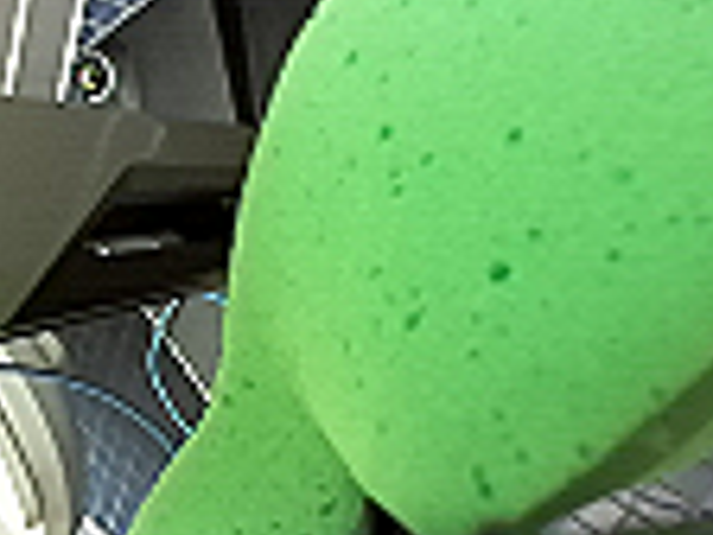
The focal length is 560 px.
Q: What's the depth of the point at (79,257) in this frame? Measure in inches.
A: Approximately 7.5 in.
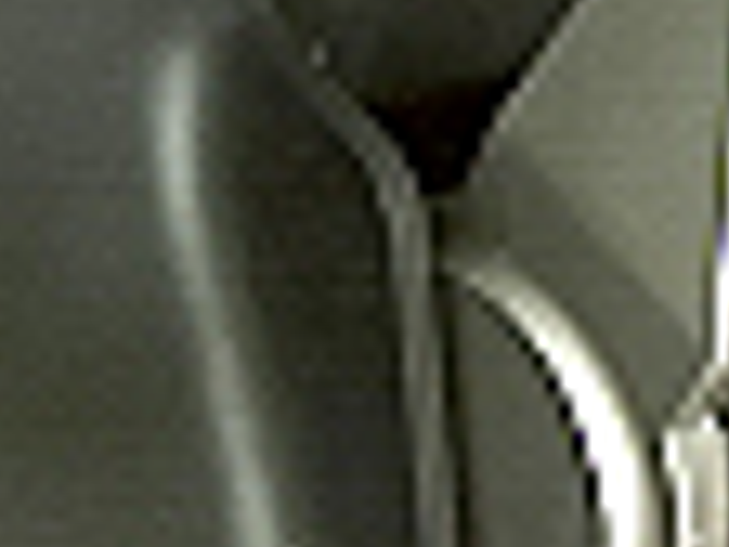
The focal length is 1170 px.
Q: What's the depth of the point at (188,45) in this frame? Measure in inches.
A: Approximately 10.7 in.
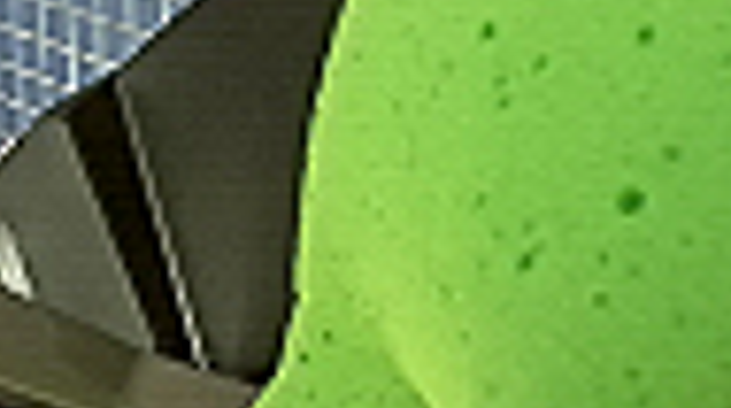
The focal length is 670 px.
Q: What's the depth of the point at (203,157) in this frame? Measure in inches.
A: Approximately 17.8 in.
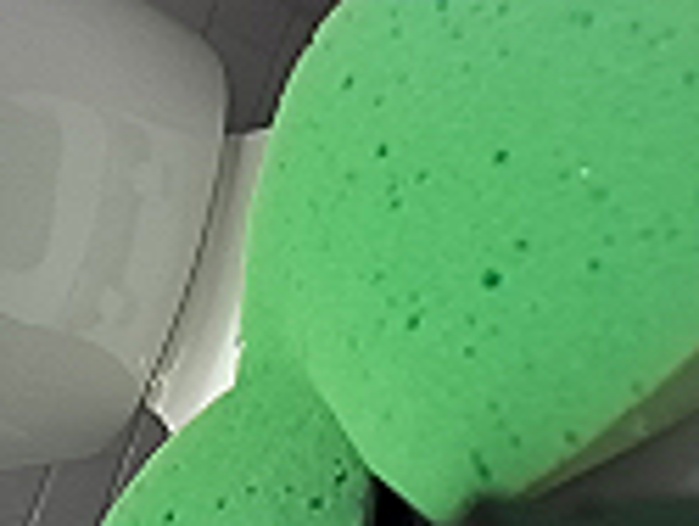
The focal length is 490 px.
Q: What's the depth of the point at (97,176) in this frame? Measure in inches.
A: Approximately 10.3 in.
